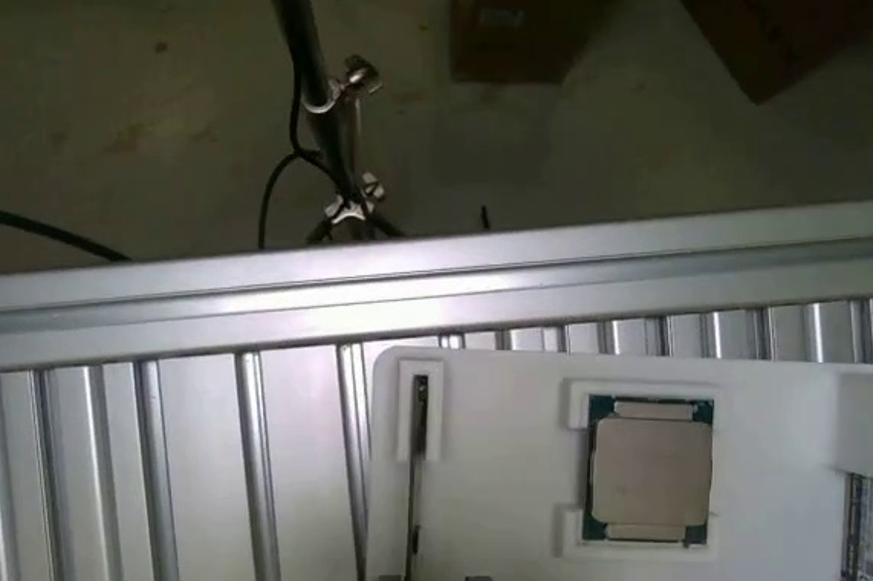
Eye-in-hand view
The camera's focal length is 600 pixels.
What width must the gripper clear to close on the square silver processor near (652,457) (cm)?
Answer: It's about 4.2 cm across.
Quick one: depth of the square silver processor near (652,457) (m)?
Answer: 0.213 m, roughly.
